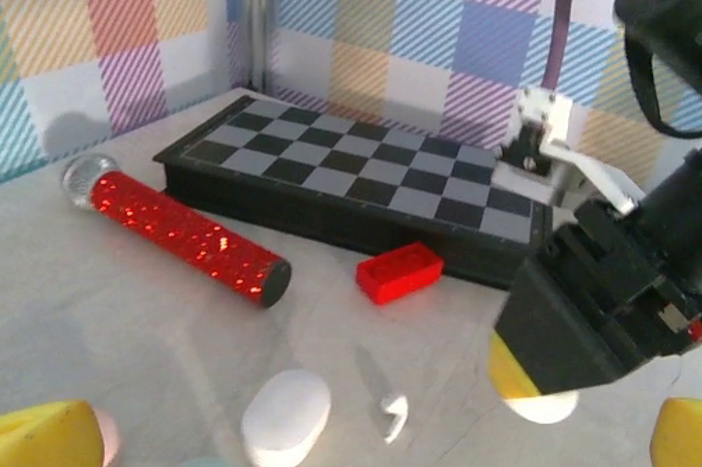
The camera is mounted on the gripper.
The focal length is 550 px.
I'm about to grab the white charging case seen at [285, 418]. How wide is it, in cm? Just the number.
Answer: 4.2
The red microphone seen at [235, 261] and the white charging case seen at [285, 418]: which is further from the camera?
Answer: red microphone
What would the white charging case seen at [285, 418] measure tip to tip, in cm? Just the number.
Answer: 6.1
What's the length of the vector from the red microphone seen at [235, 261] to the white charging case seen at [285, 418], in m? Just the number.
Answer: 0.138
